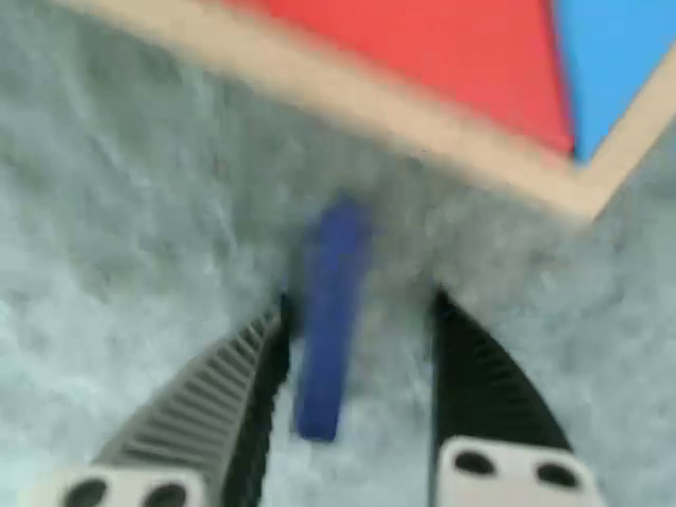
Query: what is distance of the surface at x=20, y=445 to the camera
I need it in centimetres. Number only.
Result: 12.9
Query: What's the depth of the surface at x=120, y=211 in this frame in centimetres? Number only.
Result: 9.9
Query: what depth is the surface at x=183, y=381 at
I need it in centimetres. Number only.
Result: 9.3
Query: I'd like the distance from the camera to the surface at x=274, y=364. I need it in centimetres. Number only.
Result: 10.6
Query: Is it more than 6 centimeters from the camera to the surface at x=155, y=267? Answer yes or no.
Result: Yes
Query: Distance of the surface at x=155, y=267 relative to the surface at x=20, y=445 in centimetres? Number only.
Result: 7.1
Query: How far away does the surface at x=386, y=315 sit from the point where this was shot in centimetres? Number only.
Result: 11.7
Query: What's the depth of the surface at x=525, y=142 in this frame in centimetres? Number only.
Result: 8.8
